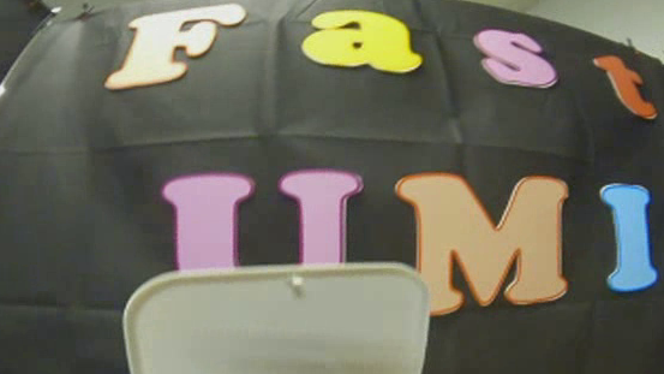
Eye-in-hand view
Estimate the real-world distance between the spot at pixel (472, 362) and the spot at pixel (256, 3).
approx 37.9 inches
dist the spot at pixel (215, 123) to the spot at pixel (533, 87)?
About 25.8 inches, straight-line.
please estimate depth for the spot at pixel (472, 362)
Roughly 23.0 inches from the viewpoint.
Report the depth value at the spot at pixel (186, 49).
Estimated at 28.4 inches.
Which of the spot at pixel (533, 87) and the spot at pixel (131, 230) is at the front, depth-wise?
The spot at pixel (131, 230).
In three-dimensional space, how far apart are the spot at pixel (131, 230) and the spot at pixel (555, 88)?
About 36.0 inches apart.
